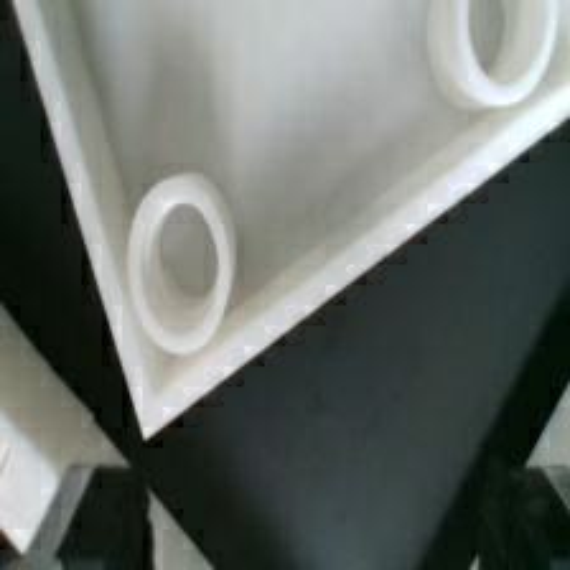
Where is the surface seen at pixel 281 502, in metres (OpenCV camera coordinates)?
(-0.003, 0.053, 0.171)

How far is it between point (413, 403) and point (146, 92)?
128mm

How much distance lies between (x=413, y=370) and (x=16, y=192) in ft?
0.53

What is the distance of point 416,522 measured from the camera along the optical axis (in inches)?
6.87

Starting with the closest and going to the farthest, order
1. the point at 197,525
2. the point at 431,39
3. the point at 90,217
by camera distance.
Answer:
the point at 90,217, the point at 431,39, the point at 197,525

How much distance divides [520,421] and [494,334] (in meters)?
0.03

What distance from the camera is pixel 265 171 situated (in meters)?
0.16

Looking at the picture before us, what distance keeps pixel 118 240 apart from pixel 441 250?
0.403 feet

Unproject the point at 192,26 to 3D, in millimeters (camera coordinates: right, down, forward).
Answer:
(-36, -53, 150)

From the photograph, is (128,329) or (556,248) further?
(556,248)

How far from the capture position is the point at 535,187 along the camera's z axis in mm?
161

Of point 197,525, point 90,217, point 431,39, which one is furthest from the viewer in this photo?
point 197,525

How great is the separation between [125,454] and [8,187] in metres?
0.07

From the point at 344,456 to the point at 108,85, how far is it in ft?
0.41

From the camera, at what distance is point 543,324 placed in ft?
0.55

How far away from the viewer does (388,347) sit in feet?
0.54

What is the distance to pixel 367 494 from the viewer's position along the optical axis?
0.17 meters

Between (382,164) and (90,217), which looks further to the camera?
(382,164)

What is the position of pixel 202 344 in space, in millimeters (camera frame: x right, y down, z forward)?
(-30, 13, 141)

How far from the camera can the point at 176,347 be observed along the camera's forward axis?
0.14 metres

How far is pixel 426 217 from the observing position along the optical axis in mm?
135

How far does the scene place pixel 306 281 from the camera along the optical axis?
139mm

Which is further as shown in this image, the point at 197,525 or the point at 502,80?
the point at 197,525
